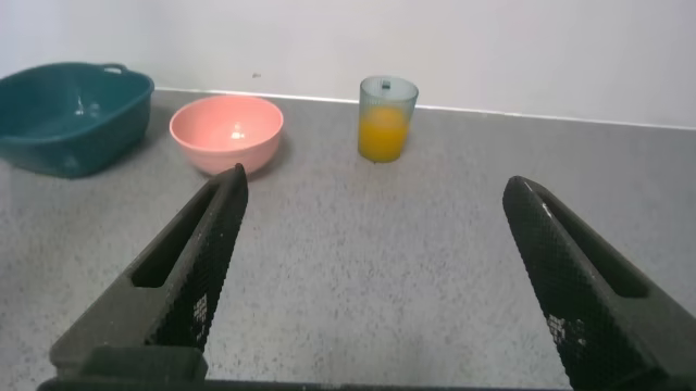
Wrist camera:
**The bowl near (226, 134) is how far from the camera in mm? Leave out the unit.**
537

**Tell me how far into the scene the point at (405, 52) sits, measured from the camera. (in mm) Leave out the unit.**
639

**Between the cup near (387, 117) and the point at (59, 279), which is nearer the lens?**
point at (59, 279)

